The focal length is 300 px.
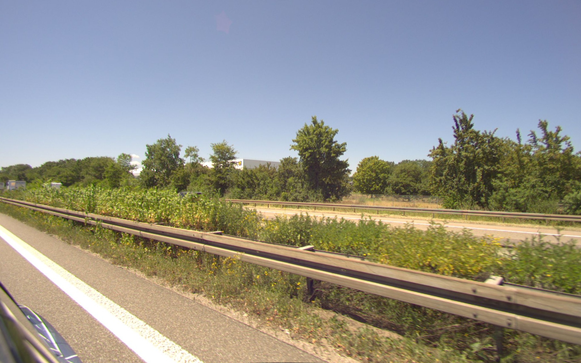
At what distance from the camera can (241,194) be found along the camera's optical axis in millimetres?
37172

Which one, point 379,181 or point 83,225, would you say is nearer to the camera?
point 83,225

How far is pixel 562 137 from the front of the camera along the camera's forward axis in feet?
62.4

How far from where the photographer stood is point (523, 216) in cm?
1725

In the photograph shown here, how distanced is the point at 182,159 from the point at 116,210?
5338 centimetres

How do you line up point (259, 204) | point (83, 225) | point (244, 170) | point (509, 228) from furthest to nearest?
point (244, 170), point (259, 204), point (509, 228), point (83, 225)

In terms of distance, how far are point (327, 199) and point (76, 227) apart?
74.9 ft

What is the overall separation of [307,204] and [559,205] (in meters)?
17.2

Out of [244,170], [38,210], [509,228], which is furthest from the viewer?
[244,170]

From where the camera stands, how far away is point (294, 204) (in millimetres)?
28407

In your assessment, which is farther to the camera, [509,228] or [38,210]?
[509,228]

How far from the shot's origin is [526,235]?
1318cm

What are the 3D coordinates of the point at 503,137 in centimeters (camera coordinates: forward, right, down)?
(2157, 1554, -297)

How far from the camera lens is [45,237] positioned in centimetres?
876

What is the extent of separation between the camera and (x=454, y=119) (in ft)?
75.3

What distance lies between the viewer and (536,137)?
20021 mm

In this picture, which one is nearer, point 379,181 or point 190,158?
point 190,158

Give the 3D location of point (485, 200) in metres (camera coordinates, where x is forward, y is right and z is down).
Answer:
(21.19, 13.98, 1.34)

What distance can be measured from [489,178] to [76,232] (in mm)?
24960

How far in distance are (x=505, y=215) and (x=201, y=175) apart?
40003 mm

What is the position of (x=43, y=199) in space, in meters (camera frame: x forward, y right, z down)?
(12.70, -10.22, 0.77)

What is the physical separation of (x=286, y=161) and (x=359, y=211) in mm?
53830

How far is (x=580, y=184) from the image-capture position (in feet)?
59.7
